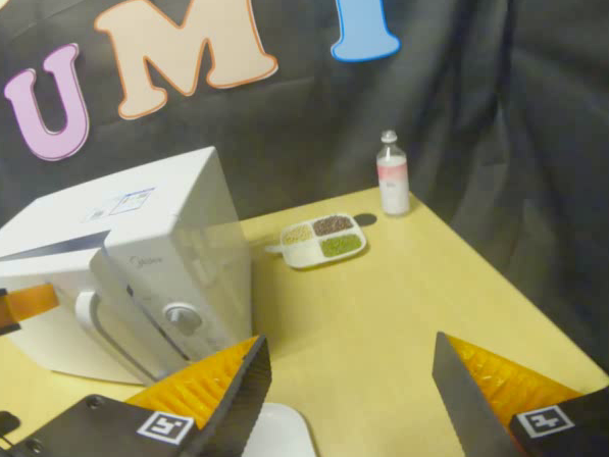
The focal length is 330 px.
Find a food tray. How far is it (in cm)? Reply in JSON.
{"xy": [321, 241], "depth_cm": 60.8}
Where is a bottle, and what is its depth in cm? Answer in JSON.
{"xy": [394, 180], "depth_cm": 61.7}
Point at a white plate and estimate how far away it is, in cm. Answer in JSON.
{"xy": [286, 432], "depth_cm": 27.2}
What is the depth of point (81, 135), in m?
0.540
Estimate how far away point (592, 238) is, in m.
0.620
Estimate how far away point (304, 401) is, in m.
0.315
